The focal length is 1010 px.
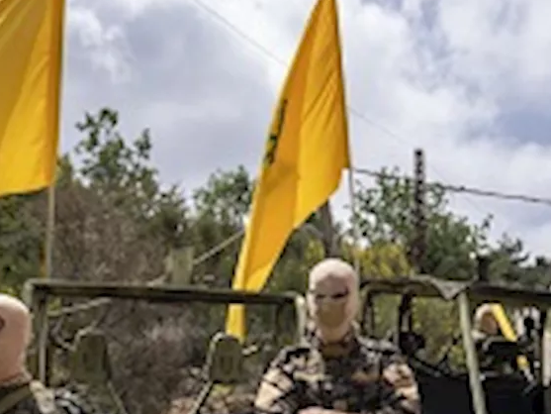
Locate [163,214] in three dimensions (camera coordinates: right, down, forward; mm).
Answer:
(-2218, 163, 20546)

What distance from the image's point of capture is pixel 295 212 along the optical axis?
25.5ft

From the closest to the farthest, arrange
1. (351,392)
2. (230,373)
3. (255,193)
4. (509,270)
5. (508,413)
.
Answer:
(351,392) < (230,373) < (508,413) < (255,193) < (509,270)

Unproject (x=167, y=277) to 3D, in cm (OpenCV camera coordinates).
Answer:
(-55, 36, 522)

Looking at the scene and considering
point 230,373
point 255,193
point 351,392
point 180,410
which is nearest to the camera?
point 351,392

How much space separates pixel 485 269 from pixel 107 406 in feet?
7.91

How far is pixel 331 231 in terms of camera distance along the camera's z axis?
27.3 ft

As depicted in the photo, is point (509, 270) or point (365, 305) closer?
point (365, 305)

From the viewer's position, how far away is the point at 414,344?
6386 millimetres

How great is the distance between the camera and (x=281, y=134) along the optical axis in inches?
314

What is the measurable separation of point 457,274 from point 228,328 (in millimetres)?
27744

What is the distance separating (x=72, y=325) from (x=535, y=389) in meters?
8.06

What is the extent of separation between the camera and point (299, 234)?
78.0 feet

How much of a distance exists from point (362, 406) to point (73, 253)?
14068mm

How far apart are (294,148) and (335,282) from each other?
4725mm

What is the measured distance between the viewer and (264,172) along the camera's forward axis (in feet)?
25.7

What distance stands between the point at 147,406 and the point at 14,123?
8.28 metres

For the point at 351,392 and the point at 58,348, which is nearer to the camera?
the point at 351,392

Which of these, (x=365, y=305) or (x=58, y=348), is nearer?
(x=58, y=348)

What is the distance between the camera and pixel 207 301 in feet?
16.1

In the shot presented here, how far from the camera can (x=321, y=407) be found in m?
3.36

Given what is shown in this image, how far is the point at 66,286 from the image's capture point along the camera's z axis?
459 centimetres

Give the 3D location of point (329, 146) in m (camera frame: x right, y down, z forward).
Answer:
(0.43, -0.48, 8.04)
